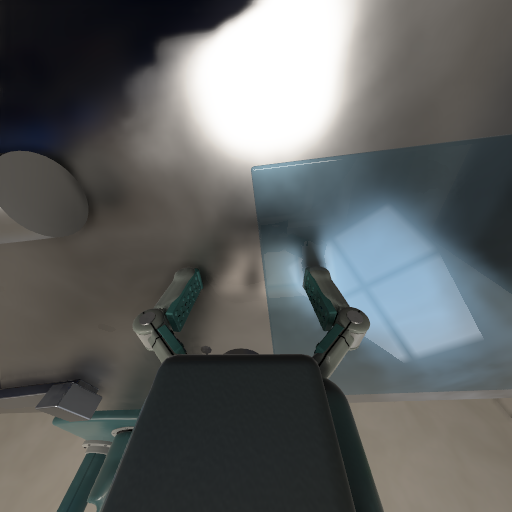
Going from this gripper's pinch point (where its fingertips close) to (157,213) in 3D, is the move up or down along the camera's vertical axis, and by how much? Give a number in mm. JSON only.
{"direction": "up", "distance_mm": 33}

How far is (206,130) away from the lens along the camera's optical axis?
0.245 ft

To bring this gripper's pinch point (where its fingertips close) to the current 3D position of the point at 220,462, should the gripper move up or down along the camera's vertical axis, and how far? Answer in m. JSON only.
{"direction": "down", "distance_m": 0.016}

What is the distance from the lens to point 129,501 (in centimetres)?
2.3

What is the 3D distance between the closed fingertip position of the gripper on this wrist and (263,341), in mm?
76

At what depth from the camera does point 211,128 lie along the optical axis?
0.244 ft

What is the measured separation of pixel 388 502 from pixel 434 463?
0.53m

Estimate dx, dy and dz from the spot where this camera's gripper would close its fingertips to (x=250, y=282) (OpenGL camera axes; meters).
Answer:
(-0.001, -0.005, -0.003)

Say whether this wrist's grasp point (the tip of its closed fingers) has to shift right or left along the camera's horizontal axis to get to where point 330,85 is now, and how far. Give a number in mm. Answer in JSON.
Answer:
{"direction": "right", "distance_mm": 29}

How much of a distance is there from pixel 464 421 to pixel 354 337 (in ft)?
9.99

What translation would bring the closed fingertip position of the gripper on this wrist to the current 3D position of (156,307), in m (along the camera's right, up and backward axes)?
(-0.046, -0.013, 0.029)

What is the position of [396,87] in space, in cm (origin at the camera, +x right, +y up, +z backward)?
(5.0, 6.0, -6.7)

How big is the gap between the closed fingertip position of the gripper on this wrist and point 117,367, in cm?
18.8

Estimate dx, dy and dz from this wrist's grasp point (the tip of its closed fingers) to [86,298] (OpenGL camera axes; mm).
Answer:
(-117, -18, -13)

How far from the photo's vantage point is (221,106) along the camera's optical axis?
2.77 inches

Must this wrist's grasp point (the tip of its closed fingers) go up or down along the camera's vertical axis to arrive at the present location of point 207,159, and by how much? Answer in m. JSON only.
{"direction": "up", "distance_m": 0.053}

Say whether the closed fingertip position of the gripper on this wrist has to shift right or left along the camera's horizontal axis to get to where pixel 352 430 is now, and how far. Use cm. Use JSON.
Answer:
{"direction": "right", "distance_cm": 2.5}

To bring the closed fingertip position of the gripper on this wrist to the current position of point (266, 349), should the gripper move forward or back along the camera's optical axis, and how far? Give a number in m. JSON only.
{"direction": "forward", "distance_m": 0.051}

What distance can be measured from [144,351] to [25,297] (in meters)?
0.09

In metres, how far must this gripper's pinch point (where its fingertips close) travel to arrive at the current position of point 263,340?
0.07
